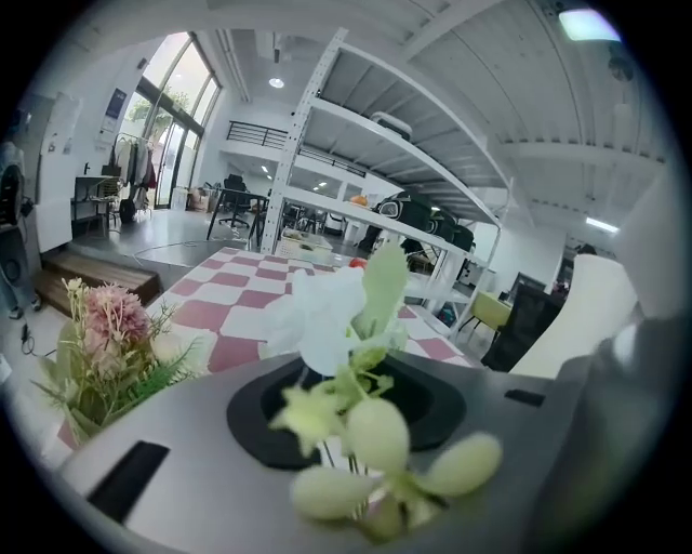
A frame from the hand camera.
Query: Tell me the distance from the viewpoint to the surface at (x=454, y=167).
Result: 134.3 centimeters
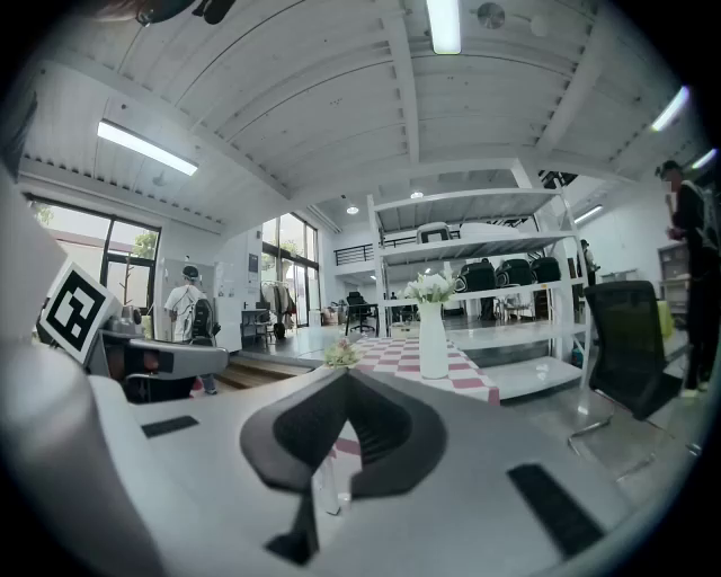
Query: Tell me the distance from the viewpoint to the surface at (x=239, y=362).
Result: 232.8 centimeters
